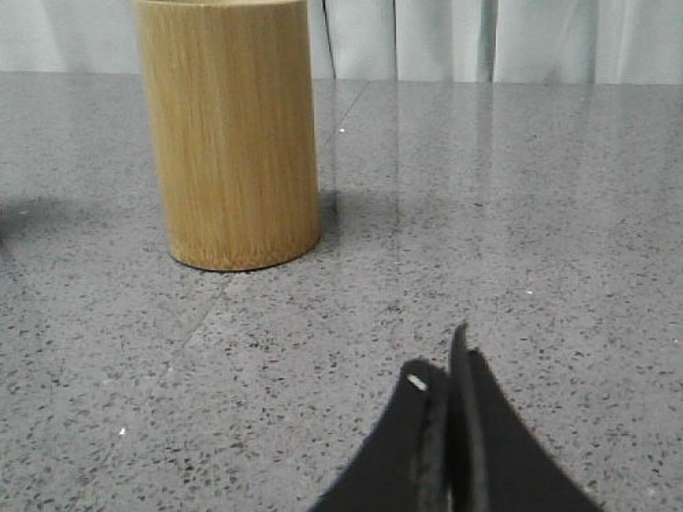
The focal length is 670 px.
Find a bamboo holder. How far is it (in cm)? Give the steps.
Position in the image: (234, 130)
Opposite edges: (152, 136), (315, 118)
Size in the image = √((315 − 152)² + (136 − 118)²) = 164 px
Real size ≈ 7.9 cm
Depth = focal length × real size / size in the image = 670 × 7.9 / 164 = 32.3 cm
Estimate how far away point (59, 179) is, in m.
0.466
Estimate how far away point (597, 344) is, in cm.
28.6
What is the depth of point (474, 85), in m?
0.745
